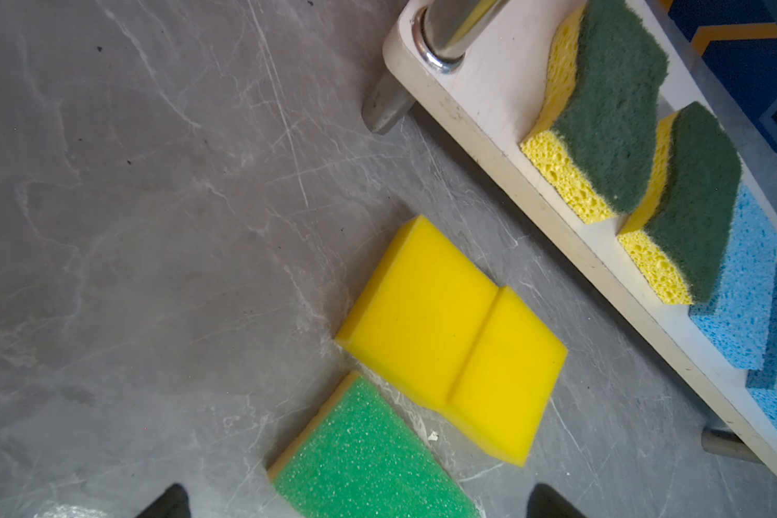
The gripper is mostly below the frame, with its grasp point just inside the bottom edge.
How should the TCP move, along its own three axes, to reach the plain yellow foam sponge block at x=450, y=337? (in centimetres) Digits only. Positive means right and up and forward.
(+5.6, -2.2, +11.9)
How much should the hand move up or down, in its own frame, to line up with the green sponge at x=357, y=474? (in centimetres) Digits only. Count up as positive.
-7.0
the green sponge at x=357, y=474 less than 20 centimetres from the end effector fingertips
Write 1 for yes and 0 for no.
1
